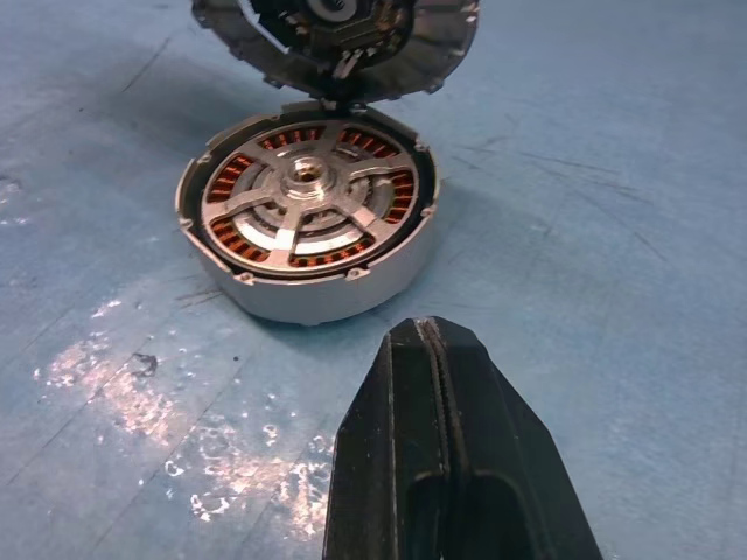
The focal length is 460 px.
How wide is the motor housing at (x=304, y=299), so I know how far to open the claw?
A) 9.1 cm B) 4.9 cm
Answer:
A
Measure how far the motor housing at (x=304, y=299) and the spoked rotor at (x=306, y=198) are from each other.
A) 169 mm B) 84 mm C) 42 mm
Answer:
C
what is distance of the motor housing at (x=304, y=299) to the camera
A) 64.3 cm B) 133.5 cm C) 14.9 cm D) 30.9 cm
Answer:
C
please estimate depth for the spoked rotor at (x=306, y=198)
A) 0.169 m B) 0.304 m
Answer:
A
